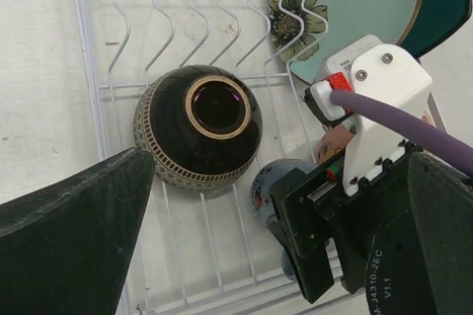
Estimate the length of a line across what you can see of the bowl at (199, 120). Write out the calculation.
Real size ≈ 10.5 cm
Edges: (164, 75), (236, 180)
Size in pixels = sqrt((236 - 164)^2 + (180 - 75)^2) = 127 px
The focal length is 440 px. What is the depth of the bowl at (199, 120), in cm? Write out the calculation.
Distance = focal length * real size / size in pixels = 440 * 10.5 / 127 = 36.4 cm
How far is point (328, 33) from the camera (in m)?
0.45
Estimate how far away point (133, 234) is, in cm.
13.3
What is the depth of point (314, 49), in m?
0.46
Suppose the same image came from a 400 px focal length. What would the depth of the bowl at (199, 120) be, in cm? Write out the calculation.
Distance = focal length * real size / size in pixels = 400 * 10.5 / 127 = 33.1 cm
